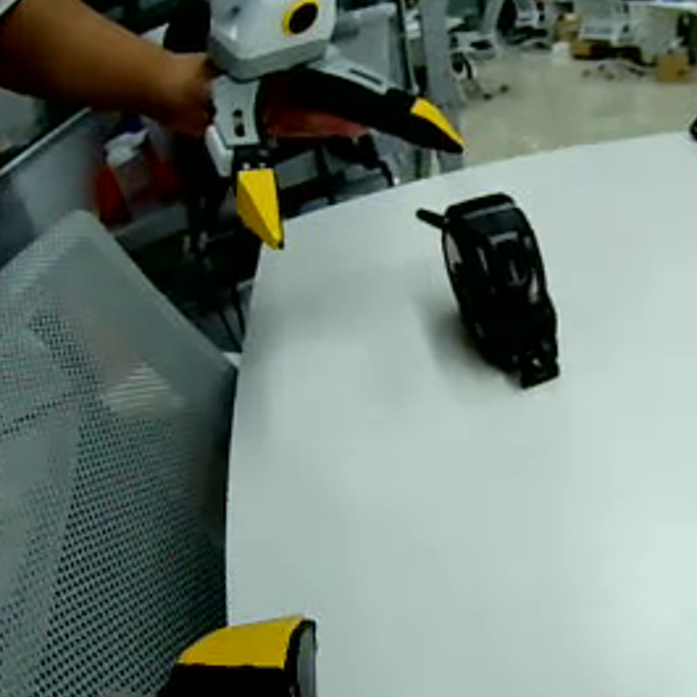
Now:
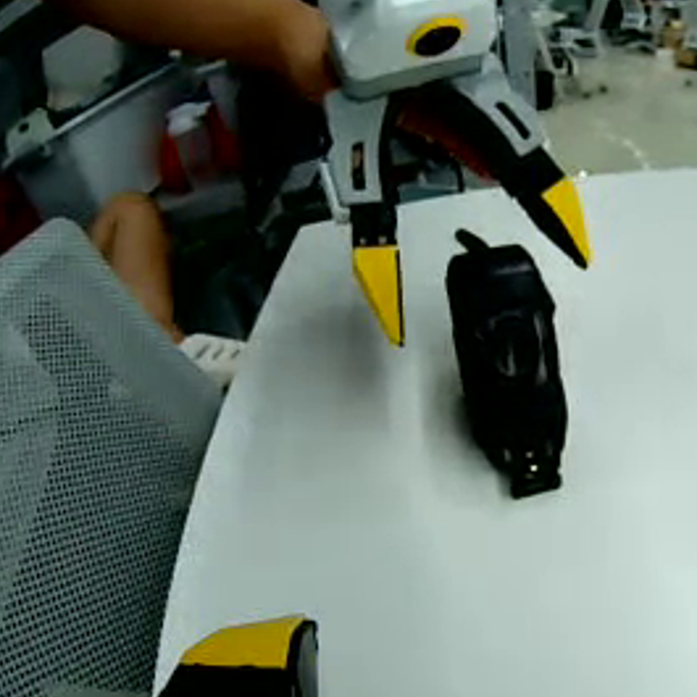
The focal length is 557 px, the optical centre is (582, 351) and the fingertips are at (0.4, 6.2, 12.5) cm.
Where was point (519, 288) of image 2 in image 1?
[506, 220]
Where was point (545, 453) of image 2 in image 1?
[543, 349]
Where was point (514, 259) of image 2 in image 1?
[494, 203]
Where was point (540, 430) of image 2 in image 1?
[536, 332]
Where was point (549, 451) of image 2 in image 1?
[546, 347]
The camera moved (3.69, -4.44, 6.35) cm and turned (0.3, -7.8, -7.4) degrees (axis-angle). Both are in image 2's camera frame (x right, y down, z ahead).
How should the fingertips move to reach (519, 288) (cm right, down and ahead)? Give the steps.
Match in image 1: (506, 220)
Lens distortion: small
Corrected for the turn = (506, 220) rotated by (-0.3, 7.8, 7.4) degrees = (599, 220)
Shift in x = 599 - 519 = 80 px
Pixels from centre = 599 - 582 = 17 px
Depth = (focal length * move right - pixels from centre * move ahead) / shift = (557 * 3.69 - 17 * 6.35) / 80 = (2055.33 - 107.95) / 80 = 1947.38 / 80 = 24.3 cm
Right of the camera = (x - centre x) * depth / focal length = (519 - 582) * 24.3 / 557 = -2.7 cm
Down from the camera = (y - centre y) * depth / focal length = (288 - 351) * 24.3 / 557 = -2.7 cm
From the fingertips = (right, down, depth) - fingertips = (-2.7, -2.7, 24.3) - (0.4, 6.2, 12.5) = (-3.1, -8.9, 11.8) cm
Between the fingers? no
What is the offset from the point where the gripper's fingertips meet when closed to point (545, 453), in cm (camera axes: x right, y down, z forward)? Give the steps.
Match in image 1: (543, 349)
Lens distortion: small
Corrected for the turn = (543, 349) rotated by (-0.3, 7.8, 7.4) degrees = (619, 352)
Shift in y = 352 - 453 = -101 px
Pixels from centre = 352 - 351 = 1 px
Depth = (focal length * move down - pixels from centre * move ahead) / shift = (557 * (-4.44) - 1 * 6.35) / (-101) = (-2473.08 - 6.35) / (-101) = -2479.43 / (-101) = 24.5 cm
Right of the camera = (x - centre x) * depth / focal length = (545 - 582) * 24.5 / 557 = -1.6 cm
Down from the camera = (y - centre y) * depth / focal length = (453 - 351) * 24.5 / 557 = 4.5 cm
From the fingertips = (right, down, depth) - fingertips = (-1.6, 4.5, 24.5) - (0.4, 6.2, 12.5) = (-2.0, -1.7, 12.0) cm
Between the fingers? no
